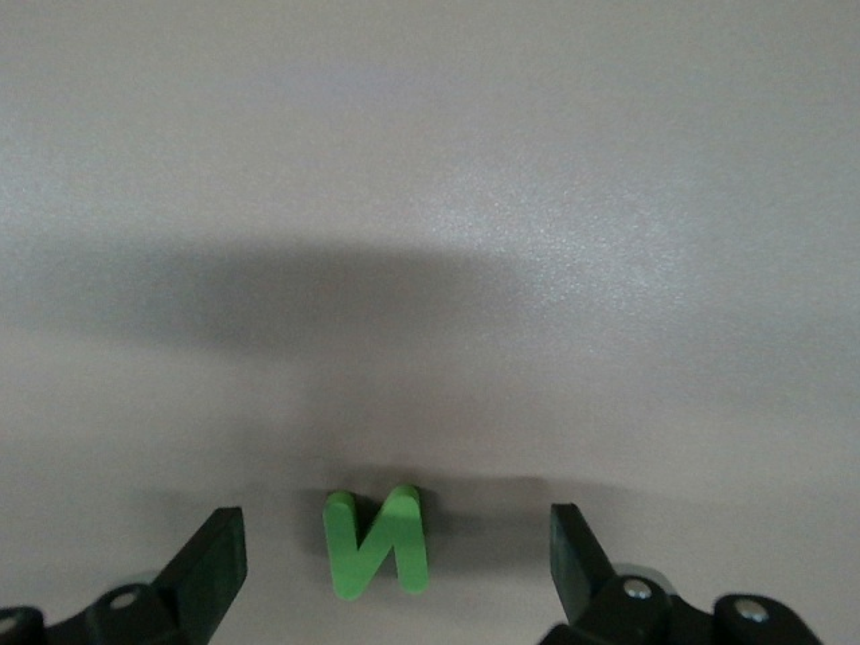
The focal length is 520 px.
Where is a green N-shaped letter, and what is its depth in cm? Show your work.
Position in the image: (398, 527)
Edge pixels: (328, 547), (424, 538)
Apparent size = √((424 - 328)² + (547 - 538)²) = 96 px
True size ≈ 3.0 cm
Distance = focal length × true size / apparent size = 520 × 3.0 / 96 = 16.2 cm
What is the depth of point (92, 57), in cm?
15.2
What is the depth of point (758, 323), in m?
0.156
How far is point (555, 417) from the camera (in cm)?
16.0
